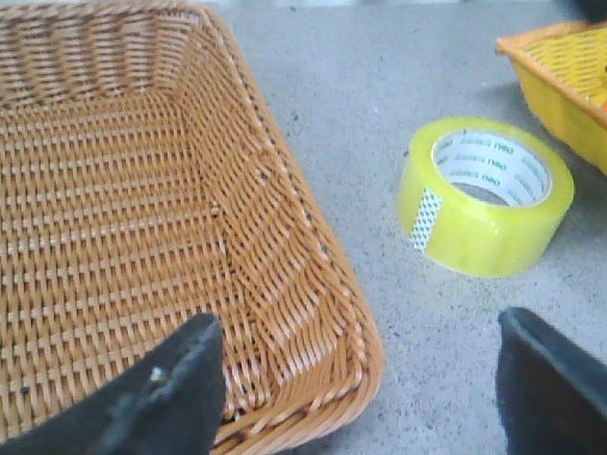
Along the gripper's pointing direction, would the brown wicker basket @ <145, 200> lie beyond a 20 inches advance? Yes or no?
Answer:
no
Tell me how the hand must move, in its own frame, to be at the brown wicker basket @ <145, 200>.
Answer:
left by 126 millimetres, down by 47 millimetres, forward by 242 millimetres
